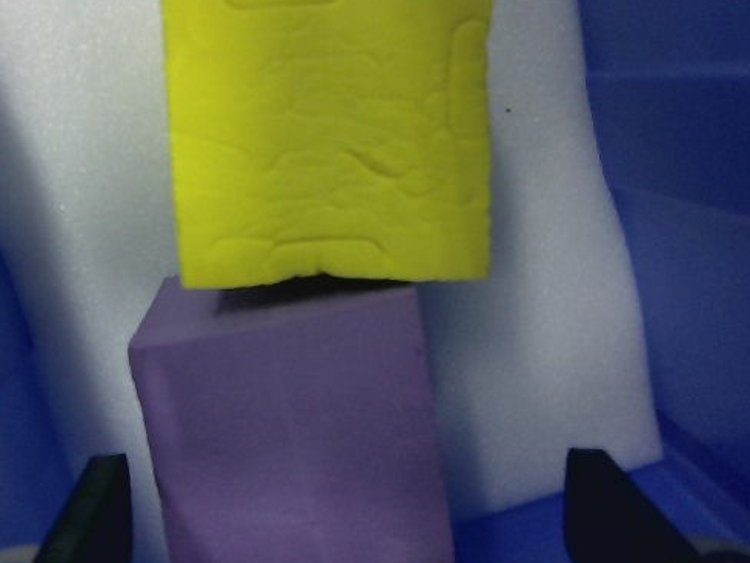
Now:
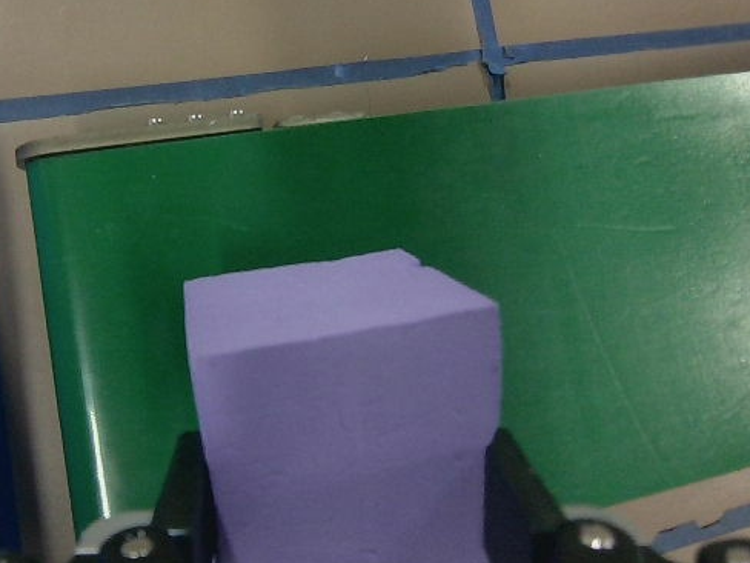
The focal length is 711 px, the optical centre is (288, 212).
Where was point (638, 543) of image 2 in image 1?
on the gripper
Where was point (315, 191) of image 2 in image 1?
out of view
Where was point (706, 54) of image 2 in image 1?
out of view
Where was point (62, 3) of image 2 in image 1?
out of view
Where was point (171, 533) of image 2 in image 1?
on the gripper
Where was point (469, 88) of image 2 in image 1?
out of view
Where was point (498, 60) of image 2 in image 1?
out of view
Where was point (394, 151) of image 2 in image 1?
out of view
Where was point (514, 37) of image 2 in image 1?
out of view
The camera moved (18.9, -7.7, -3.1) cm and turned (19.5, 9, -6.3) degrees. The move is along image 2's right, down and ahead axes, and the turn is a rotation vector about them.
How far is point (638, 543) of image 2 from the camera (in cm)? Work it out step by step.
Same point in image 1: it moves with the camera, so can't triangulate
Depth ≈ 10.6 cm
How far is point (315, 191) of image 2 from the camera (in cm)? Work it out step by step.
Same point in image 1: out of view, so can't triangulate
Depth ≈ 24.0 cm
